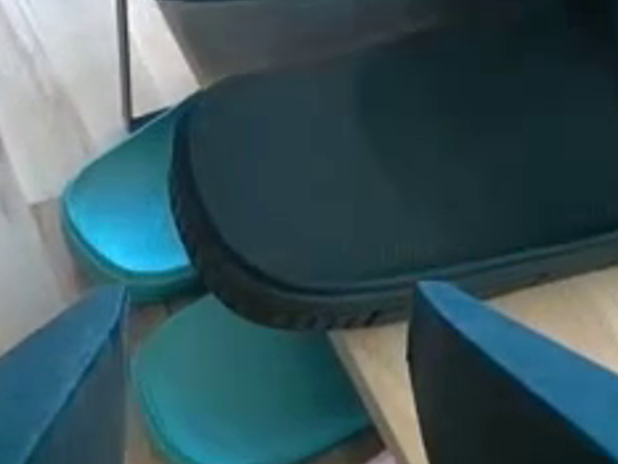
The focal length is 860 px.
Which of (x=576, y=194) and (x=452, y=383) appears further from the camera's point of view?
(x=576, y=194)

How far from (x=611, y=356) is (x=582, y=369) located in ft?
0.655

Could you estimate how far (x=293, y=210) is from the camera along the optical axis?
238 mm

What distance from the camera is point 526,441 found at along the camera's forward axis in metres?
0.080

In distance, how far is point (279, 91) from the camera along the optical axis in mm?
260

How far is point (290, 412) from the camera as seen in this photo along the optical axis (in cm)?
37.5

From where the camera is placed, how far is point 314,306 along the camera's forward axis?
0.230 meters

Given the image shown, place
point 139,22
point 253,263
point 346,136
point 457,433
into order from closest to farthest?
point 457,433 < point 253,263 < point 346,136 < point 139,22

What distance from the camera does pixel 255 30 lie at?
1.014 feet

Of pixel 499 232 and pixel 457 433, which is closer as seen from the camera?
pixel 457 433

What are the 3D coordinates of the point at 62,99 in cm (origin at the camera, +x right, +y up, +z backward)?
(-13.8, 7.4, -46.2)

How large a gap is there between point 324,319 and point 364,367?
2.6 centimetres

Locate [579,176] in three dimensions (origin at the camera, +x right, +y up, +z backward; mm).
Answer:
(79, 17, -266)

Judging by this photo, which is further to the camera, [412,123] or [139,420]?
[139,420]

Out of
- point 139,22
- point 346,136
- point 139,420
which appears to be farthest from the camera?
point 139,22

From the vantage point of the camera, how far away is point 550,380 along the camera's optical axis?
3.20 inches

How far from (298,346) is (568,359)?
12.08 inches

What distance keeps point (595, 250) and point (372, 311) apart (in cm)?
6.9

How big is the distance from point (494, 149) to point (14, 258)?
0.824 ft

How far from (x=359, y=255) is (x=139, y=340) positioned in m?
0.192

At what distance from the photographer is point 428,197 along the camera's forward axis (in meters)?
0.253

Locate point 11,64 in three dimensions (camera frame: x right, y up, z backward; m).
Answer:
(-0.170, 0.096, -0.469)

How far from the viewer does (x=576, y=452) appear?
72 millimetres
